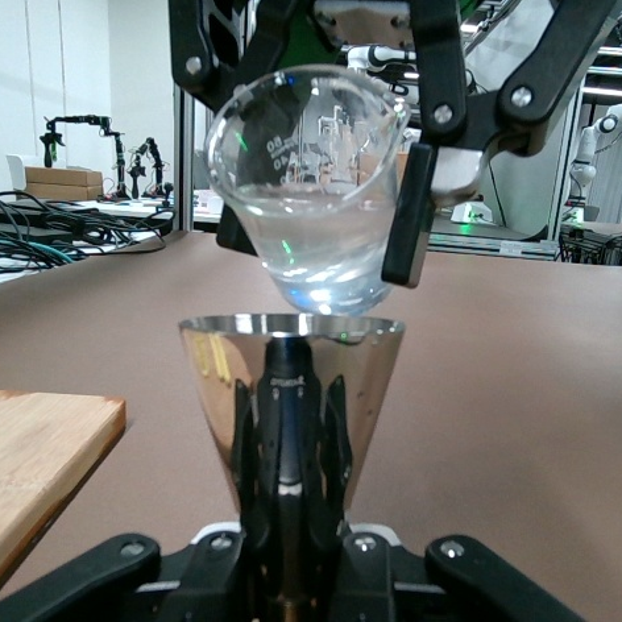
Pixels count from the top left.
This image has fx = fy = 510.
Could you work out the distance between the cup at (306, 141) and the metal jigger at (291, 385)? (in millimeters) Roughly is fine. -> approx. 82 millimeters
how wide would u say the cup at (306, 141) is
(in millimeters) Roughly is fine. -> approx. 57 millimeters
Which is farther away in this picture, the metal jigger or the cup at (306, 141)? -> the cup
